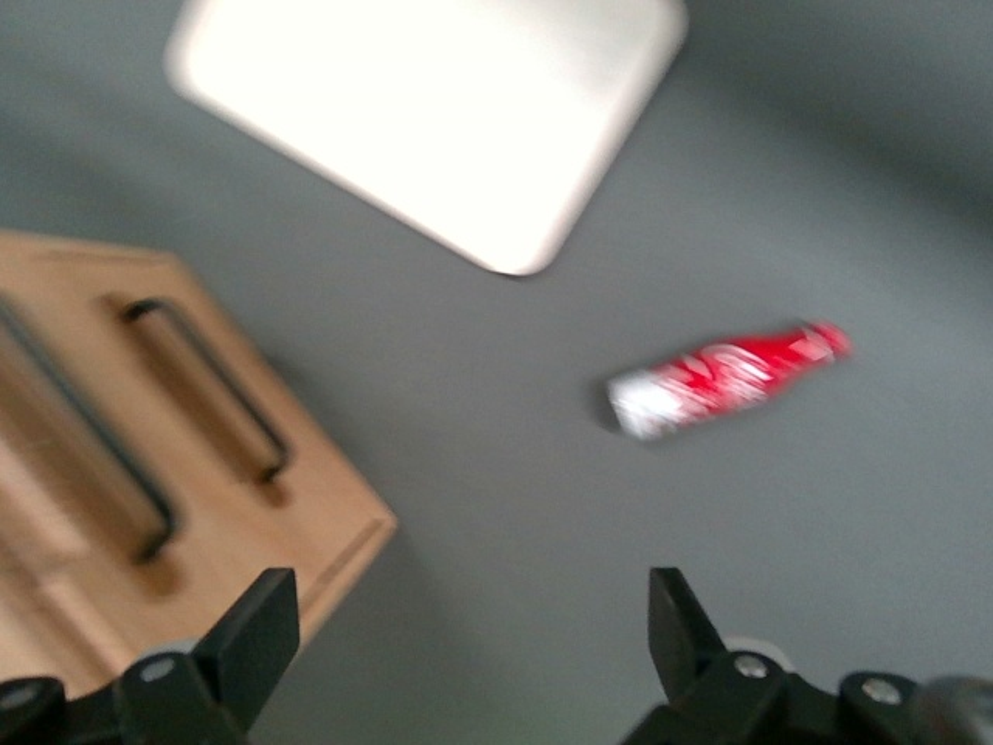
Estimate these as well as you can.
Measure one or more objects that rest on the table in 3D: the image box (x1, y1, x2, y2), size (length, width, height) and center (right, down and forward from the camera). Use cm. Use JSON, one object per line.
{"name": "red bottle", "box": [608, 321, 850, 441], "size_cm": [20.4, 6.0, 3.3], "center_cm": [20.1, 0.4, 50.9]}

